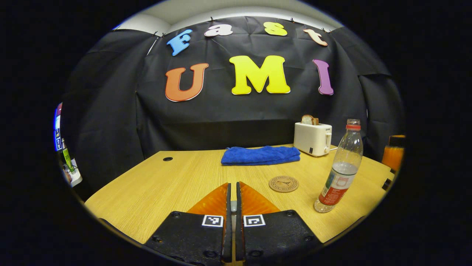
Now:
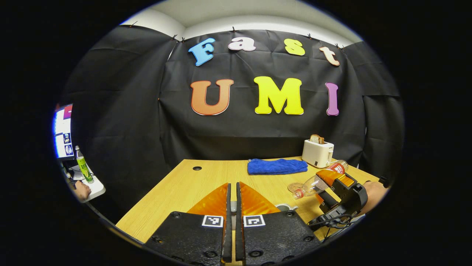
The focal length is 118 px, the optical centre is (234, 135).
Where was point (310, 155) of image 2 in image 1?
[303, 141]
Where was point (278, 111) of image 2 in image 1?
[259, 90]
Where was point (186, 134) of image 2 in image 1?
[161, 124]
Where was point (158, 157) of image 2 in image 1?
[136, 150]
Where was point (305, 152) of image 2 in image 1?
[297, 136]
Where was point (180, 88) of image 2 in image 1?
[156, 79]
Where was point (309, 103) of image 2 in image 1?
[296, 80]
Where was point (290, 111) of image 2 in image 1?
[273, 89]
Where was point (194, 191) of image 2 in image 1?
[151, 182]
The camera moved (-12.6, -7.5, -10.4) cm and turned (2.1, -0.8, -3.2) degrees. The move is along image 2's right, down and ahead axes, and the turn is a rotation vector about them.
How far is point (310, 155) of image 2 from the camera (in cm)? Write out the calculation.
Match in image 1: (303, 141)
Lens distortion: too large to triangulate
Estimated depth ≈ 60.8 cm
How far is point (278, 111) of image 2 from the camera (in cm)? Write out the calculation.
Match in image 1: (259, 90)
Lens distortion: too large to triangulate
Estimated depth ≈ 71.1 cm
